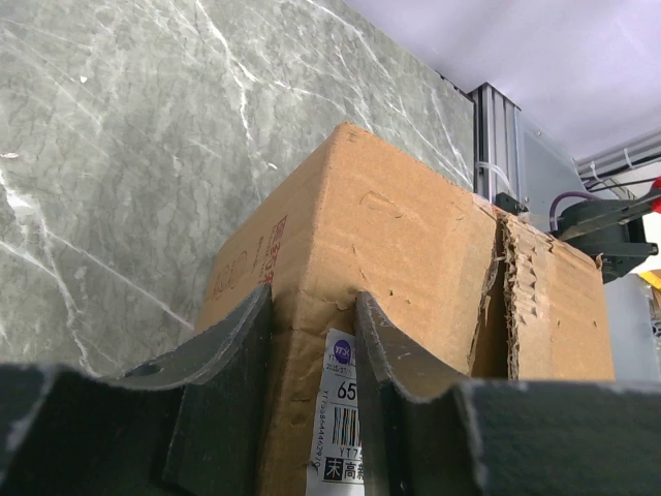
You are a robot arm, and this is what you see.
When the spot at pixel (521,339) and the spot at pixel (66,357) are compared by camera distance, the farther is the spot at pixel (66,357).
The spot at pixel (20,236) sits 24.4cm from the camera.
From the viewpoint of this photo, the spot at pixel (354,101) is 44.8cm away.
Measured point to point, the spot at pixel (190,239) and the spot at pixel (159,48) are 16.3cm apart.
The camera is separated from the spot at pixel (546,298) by 19.3cm.
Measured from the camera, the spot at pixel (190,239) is 30.4cm away.
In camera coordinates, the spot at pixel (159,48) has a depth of 32.8cm.
